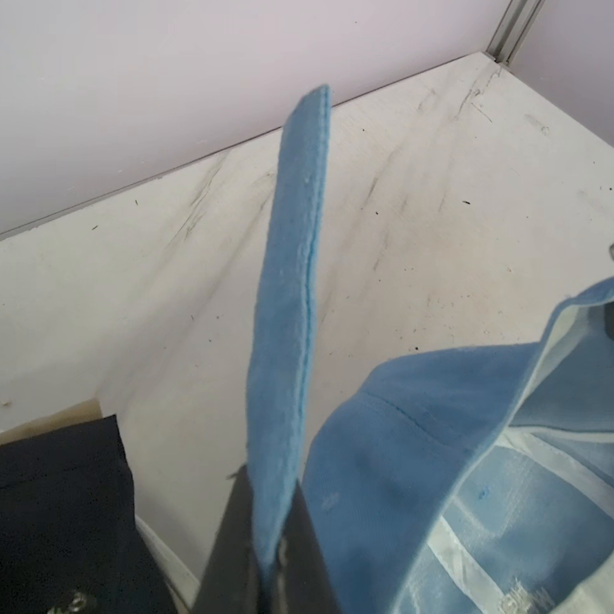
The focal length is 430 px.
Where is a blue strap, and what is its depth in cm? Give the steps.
Location: (286, 325)
Edge pixels: (254, 329), (314, 335)
Apparent size = sqrt((314 - 254)^2 + (335 - 329)^2) = 60 px
Physical size: about 1.2 cm
Distance from the camera = focal length * physical size / apparent size = 430 * 1.2 / 60 = 8.6 cm
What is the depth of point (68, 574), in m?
0.180
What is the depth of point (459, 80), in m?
0.566
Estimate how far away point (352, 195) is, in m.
0.432
